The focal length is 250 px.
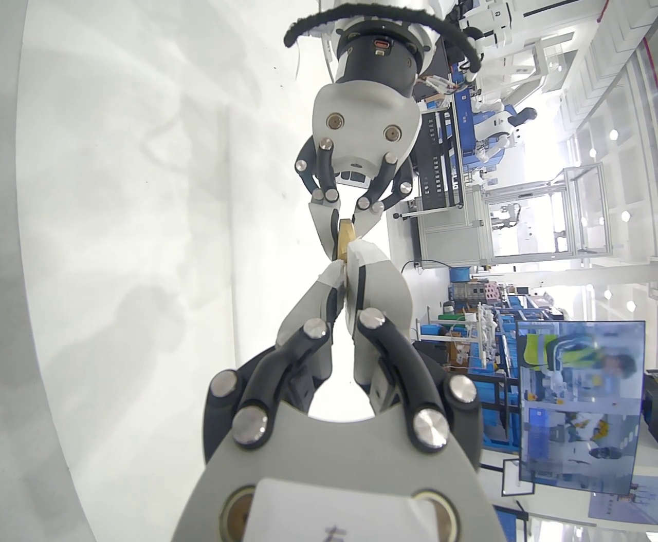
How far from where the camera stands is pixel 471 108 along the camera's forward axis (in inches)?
91.13

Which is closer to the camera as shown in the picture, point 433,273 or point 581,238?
point 581,238

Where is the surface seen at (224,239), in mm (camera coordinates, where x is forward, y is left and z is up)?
(243, 107, 20)

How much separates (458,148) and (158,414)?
2.83m

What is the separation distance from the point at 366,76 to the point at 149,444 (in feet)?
1.02

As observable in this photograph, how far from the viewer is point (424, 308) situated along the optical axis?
3526mm

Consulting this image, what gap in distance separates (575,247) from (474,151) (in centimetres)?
153.3

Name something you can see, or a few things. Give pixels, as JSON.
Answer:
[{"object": "key", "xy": [346, 240]}]

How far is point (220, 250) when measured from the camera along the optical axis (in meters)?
0.24

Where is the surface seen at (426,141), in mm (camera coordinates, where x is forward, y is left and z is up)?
(2633, -1038, 1290)

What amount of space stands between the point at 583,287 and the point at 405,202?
479.1 cm

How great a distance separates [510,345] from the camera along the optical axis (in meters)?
3.64

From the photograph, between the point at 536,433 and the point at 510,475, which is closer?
the point at 536,433

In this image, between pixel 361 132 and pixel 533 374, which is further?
pixel 533 374

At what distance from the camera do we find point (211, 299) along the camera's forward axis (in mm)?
227

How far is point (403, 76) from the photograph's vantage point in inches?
6.13

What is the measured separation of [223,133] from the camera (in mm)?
247

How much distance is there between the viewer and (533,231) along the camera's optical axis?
9.356 ft
